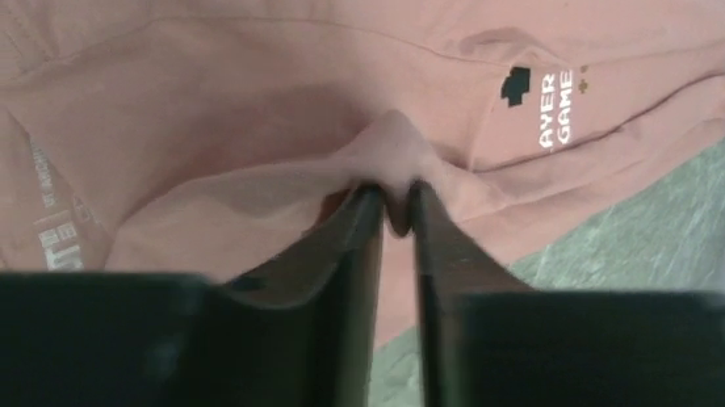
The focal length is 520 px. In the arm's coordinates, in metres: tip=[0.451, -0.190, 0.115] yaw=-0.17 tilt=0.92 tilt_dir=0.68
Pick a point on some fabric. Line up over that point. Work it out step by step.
Fabric: at (252, 26)
Going straight down, the gripper lands at: (262, 130)
Gap right in the picture ≈ -0.003 m
Gap up in the picture ≈ 0.043 m
Picture right, in the arm's axes = (cos(yaw), sin(yaw)) = (cos(-0.17), sin(-0.17)) = (0.986, -0.169)
Picture up, in the arm's axes = (-sin(yaw), cos(yaw)) = (0.169, 0.986)
Move = gap right × picture right + gap up × picture up = -0.003 × (0.986, -0.169) + 0.043 × (0.169, 0.986) = (0.004, 0.043) m
Goal = tip + move = (0.451, -0.190) + (0.004, 0.043) = (0.455, -0.147) m
Distance to move = √(0.004² + 0.043²) = 0.043 m
Lined up already (within 0.02 m)? 0.043 ≥ 0.02, so no
